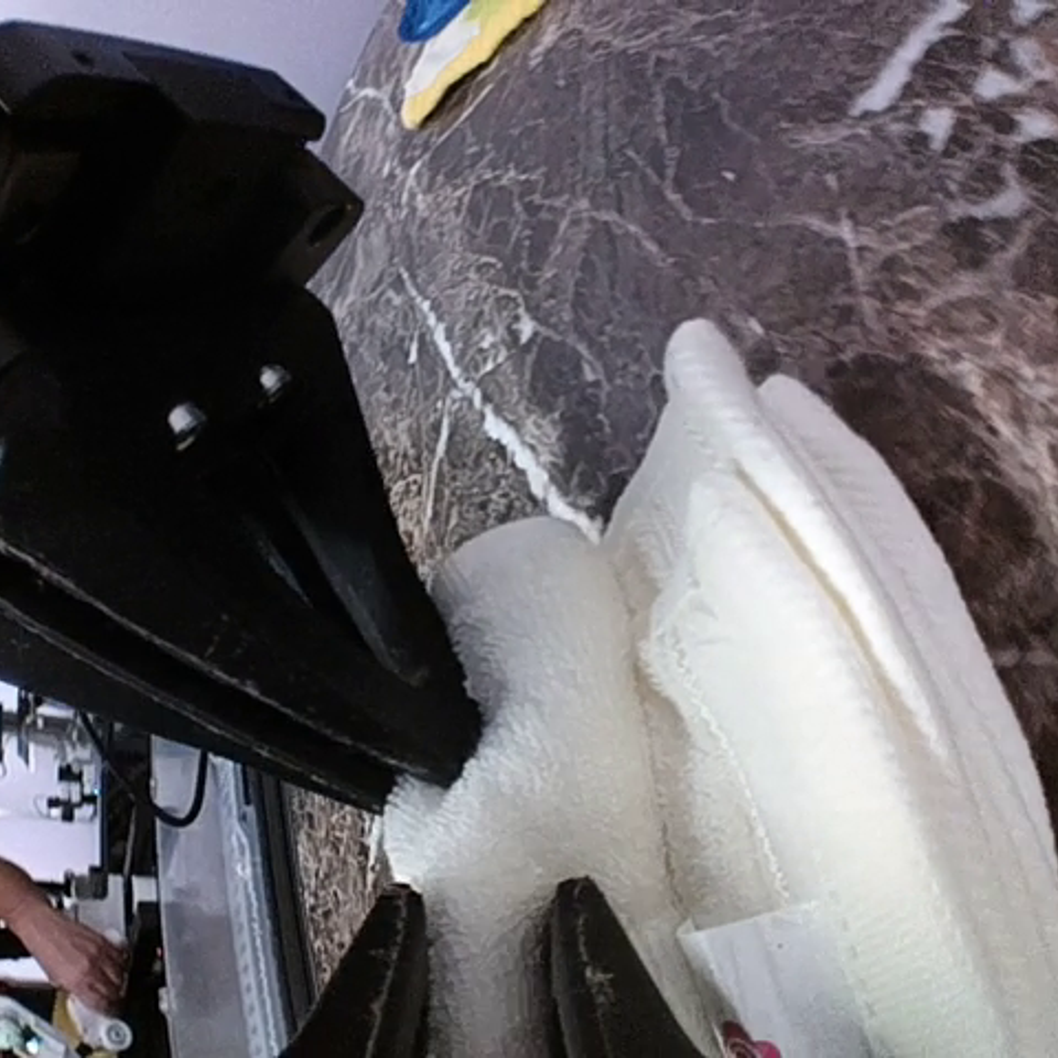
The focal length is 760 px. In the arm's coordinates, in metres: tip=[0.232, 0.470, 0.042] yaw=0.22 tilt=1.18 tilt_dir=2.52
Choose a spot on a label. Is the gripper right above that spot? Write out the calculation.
Label: at (779, 1001)
Where the gripper would land: (489, 913)
Gap right in the picture ≈ 0.035 m
Gap up in the picture ≈ -0.010 m
Picture right, in the arm's axes = (cos(yaw), sin(yaw)) = (cos(0.22), sin(0.22)) = (0.976, 0.218)
Picture up, in the arm's axes = (-sin(yaw), cos(yaw)) = (-0.218, 0.976)
Move = gap right × picture right + gap up × picture up = 0.035 × (0.976, 0.218) + (-0.010) × (-0.218, 0.976) = (0.036, -0.002) m
Target = tip + move = (0.232, 0.470) + (0.036, -0.002) = (0.268, 0.468) m
Distance to move = √(0.036² + (-0.002)²) = 0.036 m
Lined up (within 0.02 m)? 0.036 ≥ 0.02, so no
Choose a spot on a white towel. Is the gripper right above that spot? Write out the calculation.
White towel: at (779, 649)
Where the gripper would land: (489, 913)
Gap right in the picture ≈ 0.042 m
Gap up in the picture ≈ 0.032 m
Picture right, in the arm's axes = (cos(yaw), sin(yaw)) = (cos(0.22), sin(0.22)) = (0.976, 0.218)
Picture up, in the arm's axes = (-sin(yaw), cos(yaw)) = (-0.218, 0.976)
Move = gap right × picture right + gap up × picture up = 0.042 × (0.976, 0.218) + 0.032 × (-0.218, 0.976) = (0.034, 0.040) m
Target = tip + move = (0.232, 0.470) + (0.034, 0.040) = (0.266, 0.510) m
Distance to move = √(0.034² + 0.040²) = 0.052 m
Lined up (within 0.02 m)? 0.052 ≥ 0.02, so no
